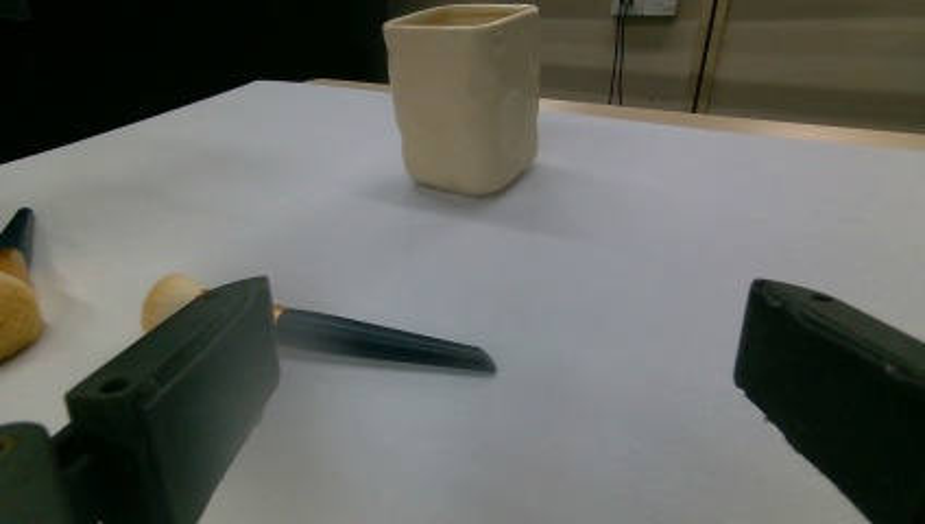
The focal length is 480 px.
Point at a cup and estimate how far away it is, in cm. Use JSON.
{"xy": [465, 94], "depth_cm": 28.0}
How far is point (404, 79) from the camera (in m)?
0.296
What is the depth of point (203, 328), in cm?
7.0
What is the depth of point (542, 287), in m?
0.241
